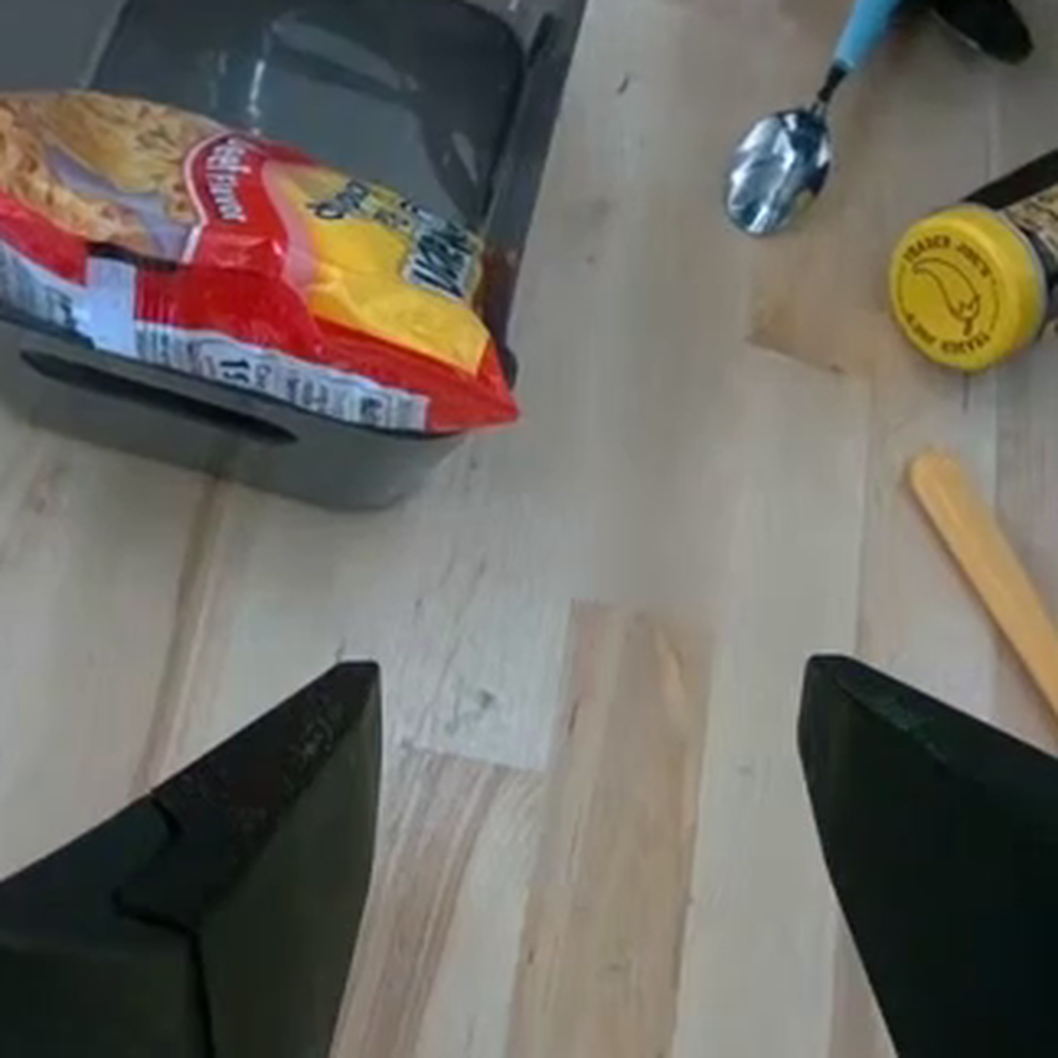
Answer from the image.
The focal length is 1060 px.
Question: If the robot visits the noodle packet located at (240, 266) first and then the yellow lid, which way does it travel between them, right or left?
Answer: Right

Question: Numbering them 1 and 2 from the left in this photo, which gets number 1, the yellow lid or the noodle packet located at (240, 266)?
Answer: The noodle packet

